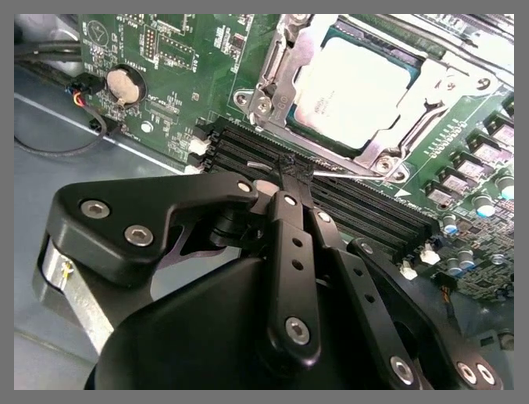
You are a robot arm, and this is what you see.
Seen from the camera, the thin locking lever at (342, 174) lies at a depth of 17.5 cm.
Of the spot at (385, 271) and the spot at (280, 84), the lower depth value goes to the spot at (385, 271).
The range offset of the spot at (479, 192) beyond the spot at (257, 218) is 4.6 cm.
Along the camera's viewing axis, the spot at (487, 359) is 16.9 cm out.
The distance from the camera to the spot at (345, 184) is 18.0 cm.
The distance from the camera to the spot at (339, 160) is 17.1 cm.
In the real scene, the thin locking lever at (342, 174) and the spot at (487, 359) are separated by 12.9 cm, point to point.
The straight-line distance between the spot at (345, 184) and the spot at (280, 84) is 6.9 cm.
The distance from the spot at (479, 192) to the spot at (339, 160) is 7.4 cm.
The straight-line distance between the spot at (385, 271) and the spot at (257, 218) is 4.9 cm.
